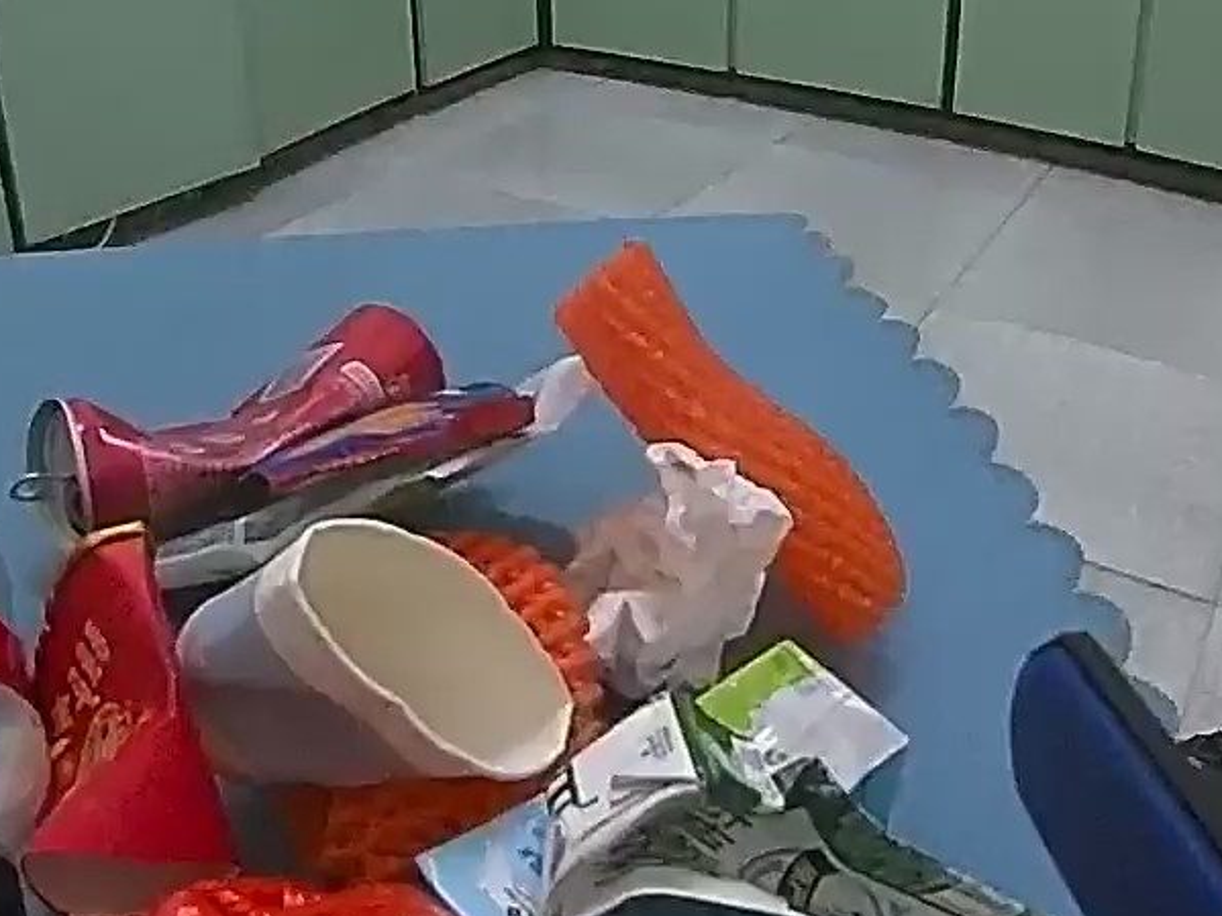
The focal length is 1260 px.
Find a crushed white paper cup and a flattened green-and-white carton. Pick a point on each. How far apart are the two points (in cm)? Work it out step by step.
Crushed white paper cup: at (380, 655), depth ≈ 25.7 cm
Flattened green-and-white carton: at (817, 868), depth ≈ 22.7 cm
Difference across the image ≈ 9.6 cm
Depth difference = 25.7 − 22.7 = 3.0 cm
Distance = √(difference across the image² + depth difference²) = √(9.6² + 3.0²) = 10.1 cm
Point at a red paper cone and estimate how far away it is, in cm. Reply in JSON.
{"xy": [117, 747], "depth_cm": 26.8}
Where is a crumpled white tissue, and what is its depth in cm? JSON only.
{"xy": [684, 564], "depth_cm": 33.1}
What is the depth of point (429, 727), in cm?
25.9
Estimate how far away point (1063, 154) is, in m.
2.161
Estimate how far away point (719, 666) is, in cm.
36.6
